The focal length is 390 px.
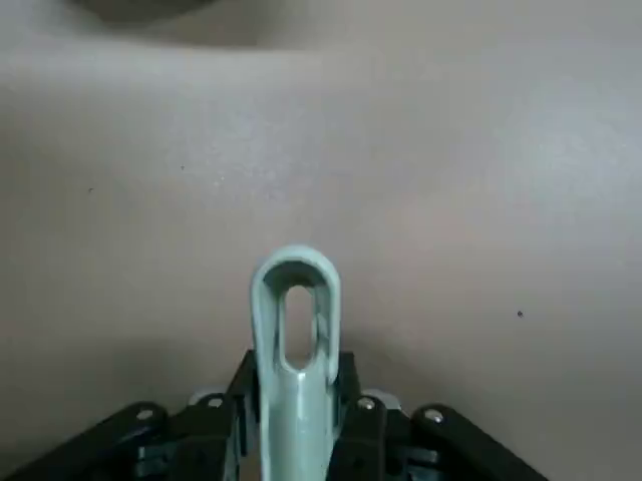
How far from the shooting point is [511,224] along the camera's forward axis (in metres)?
0.249

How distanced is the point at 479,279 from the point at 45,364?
268mm

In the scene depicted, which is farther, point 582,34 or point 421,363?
point 582,34

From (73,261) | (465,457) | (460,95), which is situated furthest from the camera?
(460,95)

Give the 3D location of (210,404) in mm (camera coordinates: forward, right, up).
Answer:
(108, -31, -44)

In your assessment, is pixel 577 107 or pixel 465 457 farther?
pixel 577 107

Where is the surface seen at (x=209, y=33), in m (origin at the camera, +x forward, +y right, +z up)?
(0.255, -0.075, 0.141)

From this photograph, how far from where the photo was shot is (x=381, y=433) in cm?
9.4

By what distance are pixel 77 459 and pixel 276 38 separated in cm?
25.3

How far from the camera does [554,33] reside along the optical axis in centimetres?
26.6

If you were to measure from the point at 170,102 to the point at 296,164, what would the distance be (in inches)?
3.58

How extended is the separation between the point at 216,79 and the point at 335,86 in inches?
3.06

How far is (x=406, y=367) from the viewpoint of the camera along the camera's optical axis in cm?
23.7

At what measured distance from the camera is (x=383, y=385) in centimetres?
23.5

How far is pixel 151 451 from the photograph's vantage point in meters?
0.097

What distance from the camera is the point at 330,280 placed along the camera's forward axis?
0.143 meters

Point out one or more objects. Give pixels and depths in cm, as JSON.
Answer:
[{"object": "thin handle", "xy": [299, 441], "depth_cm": 14.3}]

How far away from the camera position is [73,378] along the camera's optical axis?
22.7cm
